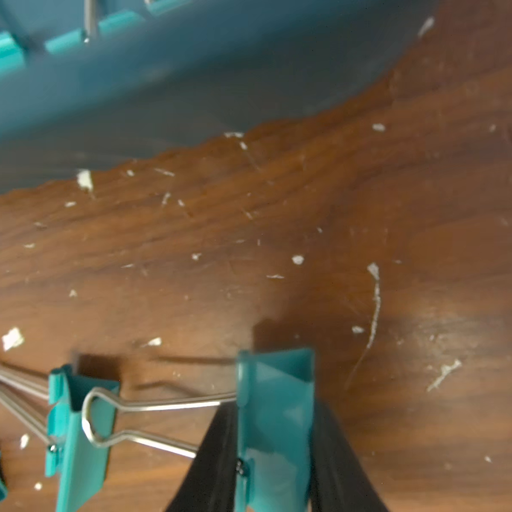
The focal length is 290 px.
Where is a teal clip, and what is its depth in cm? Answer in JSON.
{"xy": [274, 380], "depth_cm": 8.5}
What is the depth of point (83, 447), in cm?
11.4
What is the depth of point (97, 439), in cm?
11.6
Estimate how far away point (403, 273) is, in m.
0.089
